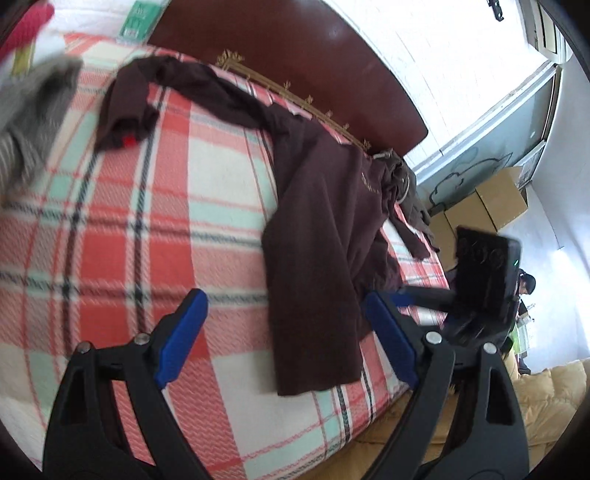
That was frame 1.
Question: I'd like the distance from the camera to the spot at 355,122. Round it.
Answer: ~55 cm

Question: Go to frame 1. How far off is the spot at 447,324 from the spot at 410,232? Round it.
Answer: ~38 cm

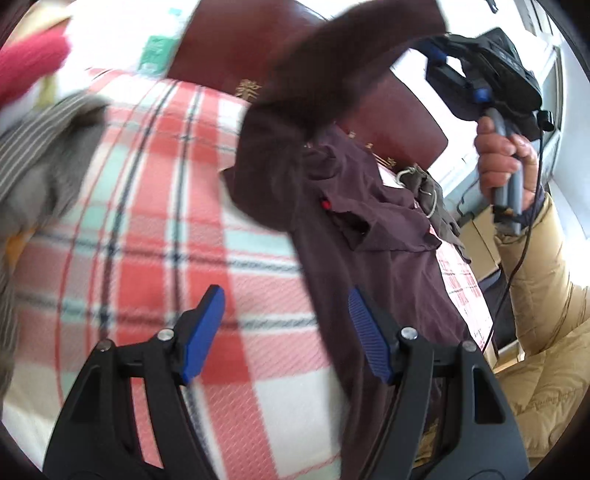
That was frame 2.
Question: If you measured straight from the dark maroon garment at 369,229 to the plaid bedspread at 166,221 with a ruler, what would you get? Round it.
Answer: ~23 cm

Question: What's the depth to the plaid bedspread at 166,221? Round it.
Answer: ~16 cm

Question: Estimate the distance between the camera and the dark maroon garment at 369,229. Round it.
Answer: ~28 cm

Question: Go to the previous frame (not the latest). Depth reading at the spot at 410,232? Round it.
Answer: ~49 cm

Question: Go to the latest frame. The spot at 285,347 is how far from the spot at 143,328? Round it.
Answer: ~10 cm

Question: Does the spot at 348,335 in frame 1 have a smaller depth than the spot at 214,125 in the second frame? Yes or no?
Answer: Yes

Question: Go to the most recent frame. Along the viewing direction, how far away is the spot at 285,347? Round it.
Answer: ~15 cm

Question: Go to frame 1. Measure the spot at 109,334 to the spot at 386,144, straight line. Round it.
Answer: ~79 cm

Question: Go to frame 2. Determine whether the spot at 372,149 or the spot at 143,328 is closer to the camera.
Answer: The spot at 143,328

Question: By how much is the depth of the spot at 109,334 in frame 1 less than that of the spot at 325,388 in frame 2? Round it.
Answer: 6 cm

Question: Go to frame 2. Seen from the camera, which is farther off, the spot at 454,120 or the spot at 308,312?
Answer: The spot at 454,120

